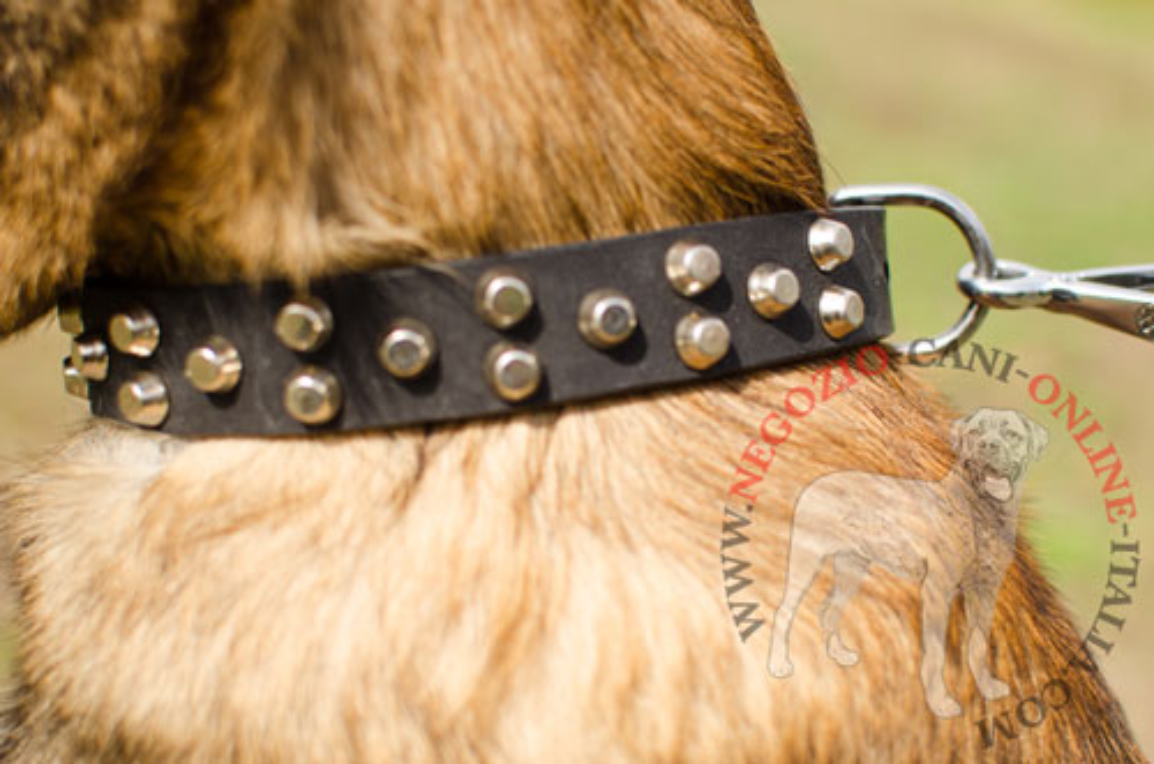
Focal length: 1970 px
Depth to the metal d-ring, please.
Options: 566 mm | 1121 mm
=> 566 mm
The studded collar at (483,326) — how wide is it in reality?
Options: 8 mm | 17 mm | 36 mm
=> 36 mm
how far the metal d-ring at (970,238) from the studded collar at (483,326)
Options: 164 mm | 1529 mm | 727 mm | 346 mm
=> 164 mm
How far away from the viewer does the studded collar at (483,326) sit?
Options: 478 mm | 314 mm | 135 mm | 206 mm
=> 478 mm
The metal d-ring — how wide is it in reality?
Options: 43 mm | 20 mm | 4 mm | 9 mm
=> 43 mm
